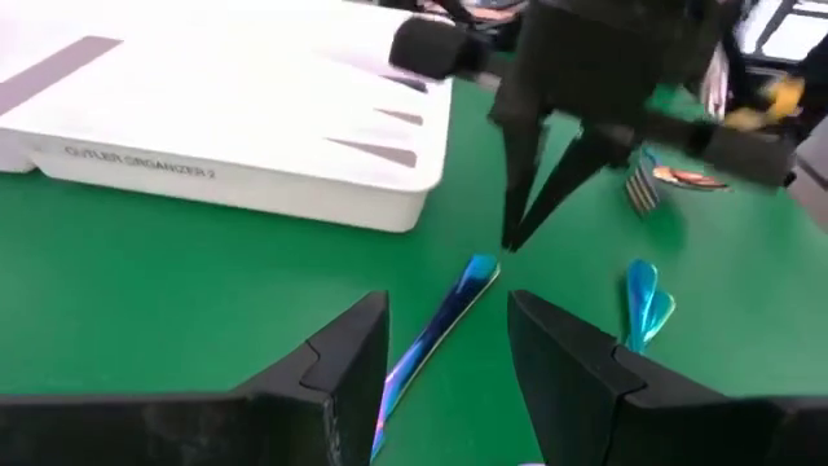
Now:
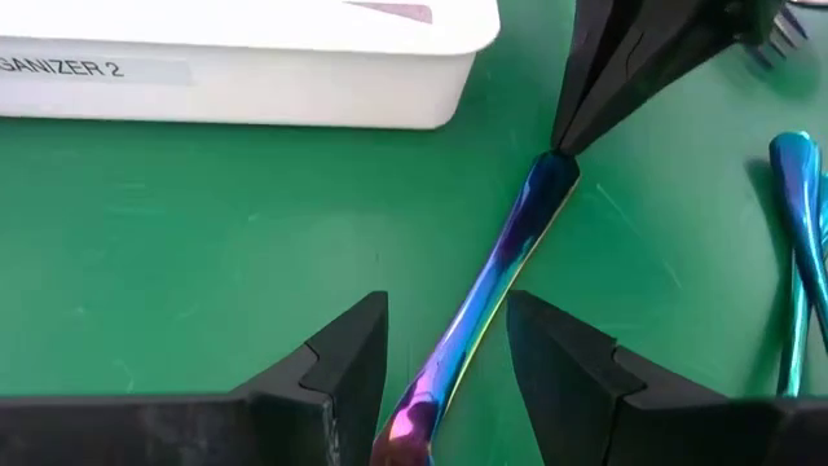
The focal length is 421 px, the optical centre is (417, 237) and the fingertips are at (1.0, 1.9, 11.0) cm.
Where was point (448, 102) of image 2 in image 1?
[409, 217]
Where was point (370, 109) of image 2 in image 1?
[356, 215]
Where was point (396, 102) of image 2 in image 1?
[374, 213]
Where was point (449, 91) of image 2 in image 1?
[409, 210]
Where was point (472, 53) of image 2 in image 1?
[424, 191]
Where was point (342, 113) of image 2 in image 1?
[333, 214]
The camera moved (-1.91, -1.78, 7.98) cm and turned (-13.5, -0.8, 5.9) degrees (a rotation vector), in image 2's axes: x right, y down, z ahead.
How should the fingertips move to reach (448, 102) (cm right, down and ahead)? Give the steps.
In image 1: (409, 217)
Lens distortion: small
Without the rotation = (409, 217) rotated by (13.5, 0.8, -5.9) degrees = (407, 115)
Shift in x = 407 - 448 = -41 px
Pixels from centre = 407 - 417 = -10 px
Depth = (focal length * move right - pixels from centre * move ahead) / shift = (421 * (-1.91) - (-10) * 7.98) / (-41) = (-804.11 - (-79.8)) / (-41) = -724.31 / (-41) = 17.7 cm
Right of the camera = (x - centre x) * depth / focal length = (448 - 417) * 17.7 / 421 = 1.3 cm
Down from the camera = (y - centre y) * depth / focal length = (102 - 237) * 17.7 / 421 = -5.7 cm
Offset = (right, down, depth) - fingertips = (1.3, -5.7, 17.7) - (1.0, 1.9, 11.0) = (0.3, -7.6, 6.7) cm
Between the fingers? no
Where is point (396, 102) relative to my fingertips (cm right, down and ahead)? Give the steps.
In image 1: (374, 213)
Lens distortion: small
Without the rotation = (374, 213) rotated by (13.5, 0.8, -5.9) degrees = (371, 115)
Shift in x = 371 - 396 = -25 px
Pixels from centre = 371 - 417 = -46 px
Depth = (focal length * move right - pixels from centre * move ahead) / shift = (421 * (-1.91) - (-46) * 7.98) / (-25) = (-804.11 - (-367.08)) / (-25) = -437.03 / (-25) = 17.5 cm
Right of the camera = (x - centre x) * depth / focal length = (396 - 417) * 17.5 / 421 = -0.9 cm
Down from the camera = (y - centre y) * depth / focal length = (102 - 237) * 17.5 / 421 = -5.6 cm
Offset = (right, down, depth) - fingertips = (-0.9, -5.6, 17.5) - (1.0, 1.9, 11.0) = (-1.9, -7.5, 6.5) cm
Between the fingers? no
